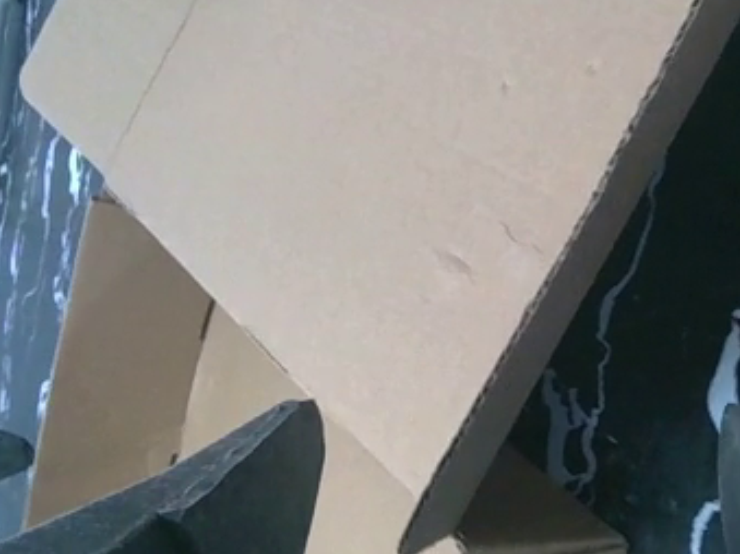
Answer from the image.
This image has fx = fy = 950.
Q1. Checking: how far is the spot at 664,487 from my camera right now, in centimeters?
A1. 23

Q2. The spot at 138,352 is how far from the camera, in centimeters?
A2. 44

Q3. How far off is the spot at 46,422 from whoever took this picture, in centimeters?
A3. 43

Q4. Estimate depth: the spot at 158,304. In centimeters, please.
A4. 44

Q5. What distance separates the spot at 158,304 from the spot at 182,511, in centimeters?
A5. 35

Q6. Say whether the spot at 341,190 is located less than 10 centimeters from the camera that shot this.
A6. no

